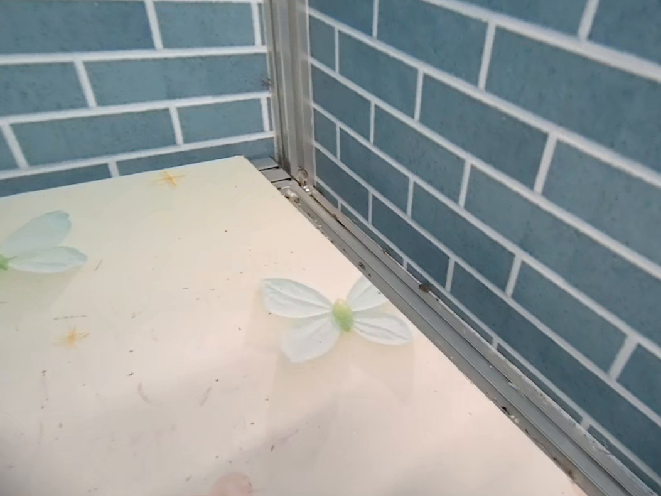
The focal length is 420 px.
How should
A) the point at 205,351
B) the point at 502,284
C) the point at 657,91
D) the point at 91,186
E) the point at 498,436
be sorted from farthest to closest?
the point at 91,186, the point at 502,284, the point at 205,351, the point at 498,436, the point at 657,91

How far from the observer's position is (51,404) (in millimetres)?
253

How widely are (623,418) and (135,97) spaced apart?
0.48 m

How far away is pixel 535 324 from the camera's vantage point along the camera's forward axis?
0.932 feet

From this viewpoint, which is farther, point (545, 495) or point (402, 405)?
point (402, 405)

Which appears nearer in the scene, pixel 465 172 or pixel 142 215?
pixel 465 172

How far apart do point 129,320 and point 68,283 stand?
0.06 meters

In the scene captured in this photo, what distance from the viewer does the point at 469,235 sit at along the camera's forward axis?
1.071 ft

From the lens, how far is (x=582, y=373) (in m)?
0.26

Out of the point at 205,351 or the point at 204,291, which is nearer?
the point at 205,351

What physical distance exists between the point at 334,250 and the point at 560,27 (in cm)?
21.8

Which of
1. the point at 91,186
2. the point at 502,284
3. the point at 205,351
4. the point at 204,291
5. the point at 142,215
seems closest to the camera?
the point at 205,351

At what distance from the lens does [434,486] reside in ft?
0.66

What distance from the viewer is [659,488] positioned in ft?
0.72

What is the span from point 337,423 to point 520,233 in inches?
6.68

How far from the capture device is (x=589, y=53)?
0.685 feet

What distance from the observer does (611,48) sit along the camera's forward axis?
198 mm

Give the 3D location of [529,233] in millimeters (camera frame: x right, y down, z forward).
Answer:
(136, -10, 269)

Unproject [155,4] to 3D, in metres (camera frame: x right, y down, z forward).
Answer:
(-0.140, -0.190, 0.431)

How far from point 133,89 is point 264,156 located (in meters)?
0.14

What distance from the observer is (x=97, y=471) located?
220 mm

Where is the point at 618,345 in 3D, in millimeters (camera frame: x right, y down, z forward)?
(177, 55, 226)

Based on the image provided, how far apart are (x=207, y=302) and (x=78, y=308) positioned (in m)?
0.08
